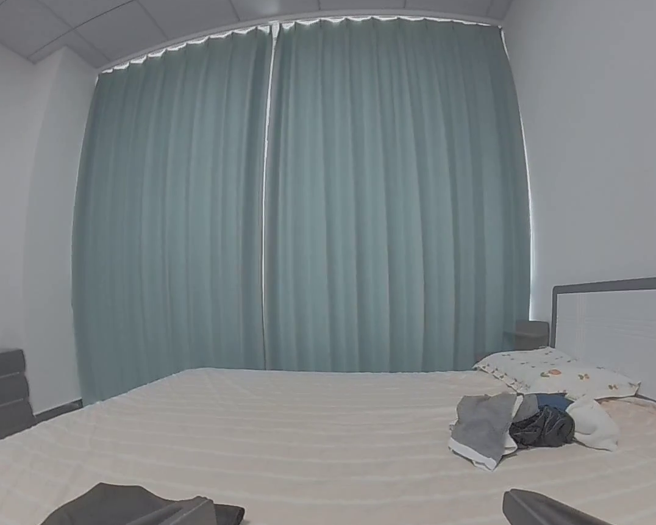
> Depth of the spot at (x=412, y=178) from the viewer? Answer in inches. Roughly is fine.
77 inches.
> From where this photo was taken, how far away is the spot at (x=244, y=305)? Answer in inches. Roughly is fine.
78 inches.
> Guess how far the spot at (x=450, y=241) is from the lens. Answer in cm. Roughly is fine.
189 centimetres.
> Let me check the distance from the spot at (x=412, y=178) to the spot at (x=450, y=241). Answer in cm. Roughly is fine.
46 centimetres.
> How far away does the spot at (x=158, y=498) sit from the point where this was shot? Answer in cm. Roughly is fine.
40 centimetres.
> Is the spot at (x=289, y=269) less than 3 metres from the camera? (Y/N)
Y.
